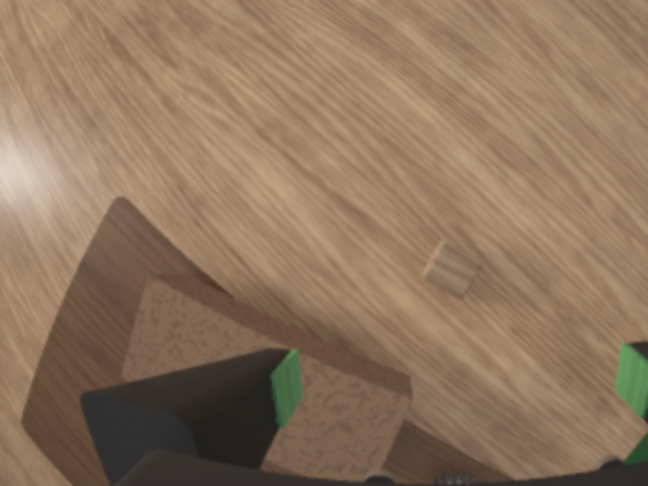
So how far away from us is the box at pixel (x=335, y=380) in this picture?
It's roughly 10.0 inches from the lens.

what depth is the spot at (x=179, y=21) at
14.0 inches from the camera.

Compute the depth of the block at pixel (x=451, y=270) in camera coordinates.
The camera is 10.6 inches from the block at pixel (x=451, y=270).

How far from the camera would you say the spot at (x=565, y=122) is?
It's about 11.3 inches away.

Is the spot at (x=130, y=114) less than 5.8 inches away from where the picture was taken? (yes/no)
no

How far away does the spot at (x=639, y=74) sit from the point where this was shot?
Maybe 10.9 inches.

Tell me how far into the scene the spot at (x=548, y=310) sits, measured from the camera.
It's 11.2 inches away.

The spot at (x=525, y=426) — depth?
11.2 inches.

